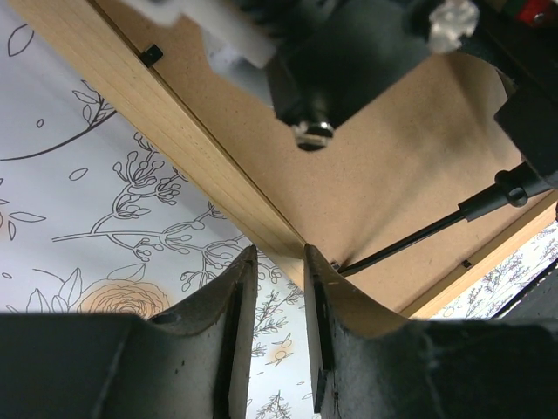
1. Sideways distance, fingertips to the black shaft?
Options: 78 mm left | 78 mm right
78 mm right
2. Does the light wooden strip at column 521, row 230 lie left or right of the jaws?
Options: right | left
right
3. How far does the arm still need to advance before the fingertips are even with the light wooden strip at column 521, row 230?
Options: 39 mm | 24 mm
39 mm
